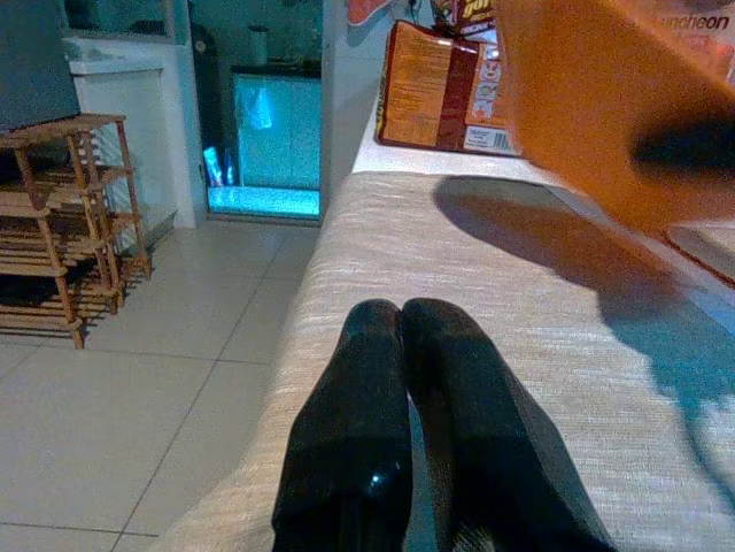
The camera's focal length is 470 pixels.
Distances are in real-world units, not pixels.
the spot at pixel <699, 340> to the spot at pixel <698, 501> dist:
0.090 m
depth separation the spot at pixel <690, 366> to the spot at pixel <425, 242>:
0.100 m
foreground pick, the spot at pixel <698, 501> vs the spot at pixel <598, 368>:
The spot at pixel <698, 501>
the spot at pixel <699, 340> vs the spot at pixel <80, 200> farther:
The spot at pixel <80, 200>
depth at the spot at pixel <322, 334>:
0.182 m
